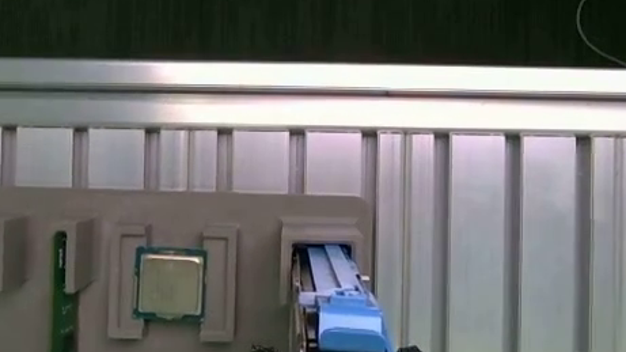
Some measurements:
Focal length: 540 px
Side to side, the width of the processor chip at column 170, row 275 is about 35 millimeters.
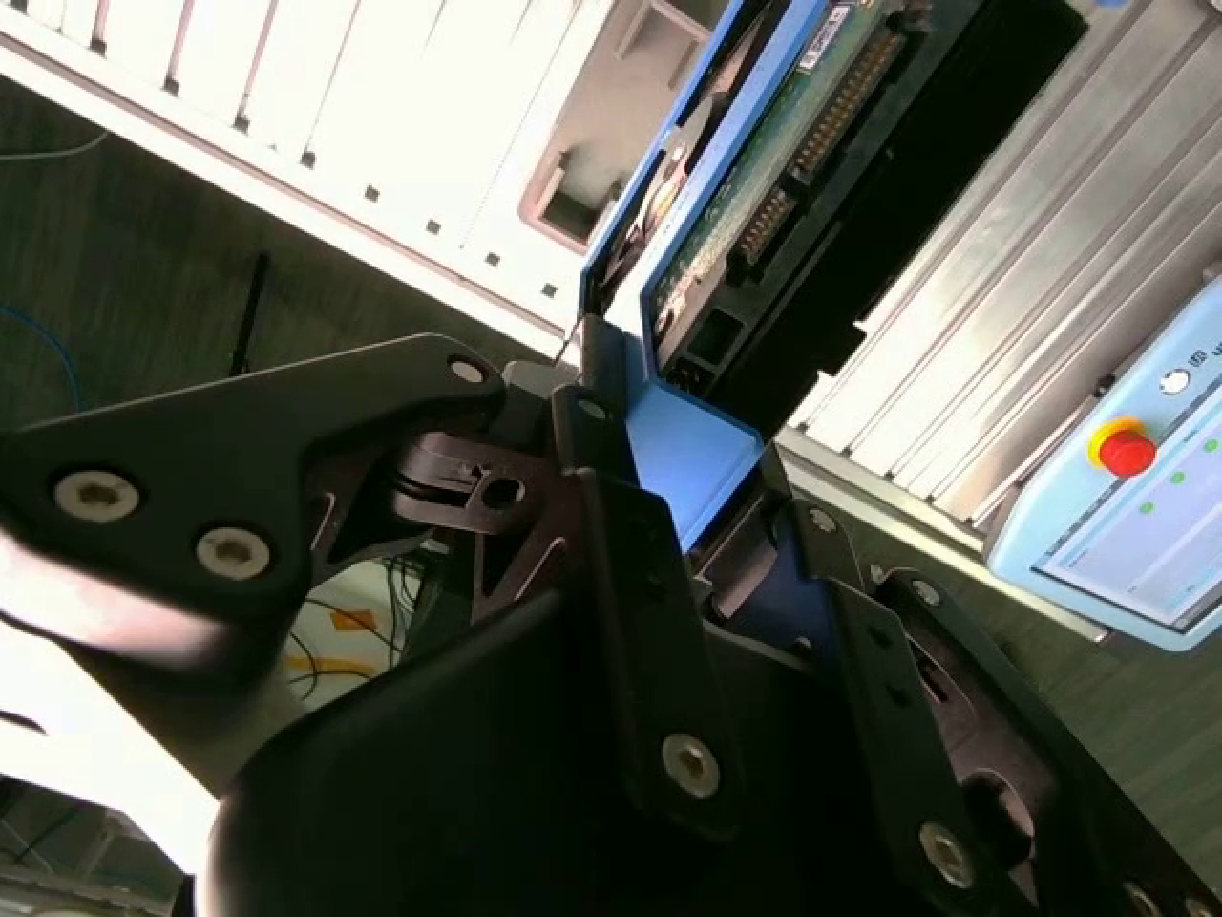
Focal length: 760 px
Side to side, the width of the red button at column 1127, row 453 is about 30 millimeters.
